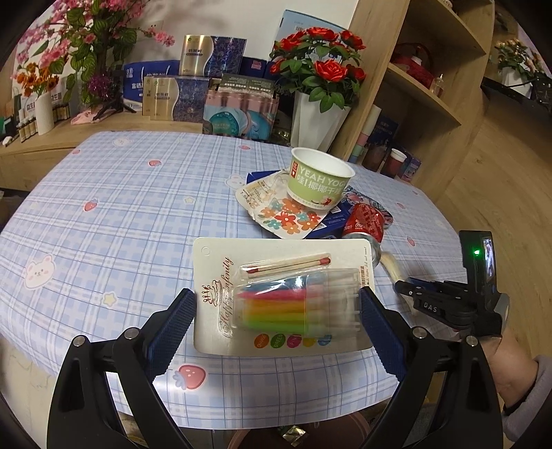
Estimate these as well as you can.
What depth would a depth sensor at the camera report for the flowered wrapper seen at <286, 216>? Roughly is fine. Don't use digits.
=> twenty-seven centimetres
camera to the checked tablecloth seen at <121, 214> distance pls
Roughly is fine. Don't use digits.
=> twenty-five centimetres
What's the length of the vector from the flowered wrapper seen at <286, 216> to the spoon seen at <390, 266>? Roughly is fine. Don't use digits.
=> nineteen centimetres
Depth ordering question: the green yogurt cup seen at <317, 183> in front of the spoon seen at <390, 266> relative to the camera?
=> yes
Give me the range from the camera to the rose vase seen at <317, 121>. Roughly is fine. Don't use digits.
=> fifty-four centimetres
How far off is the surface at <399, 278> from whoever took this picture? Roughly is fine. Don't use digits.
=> twenty-nine centimetres
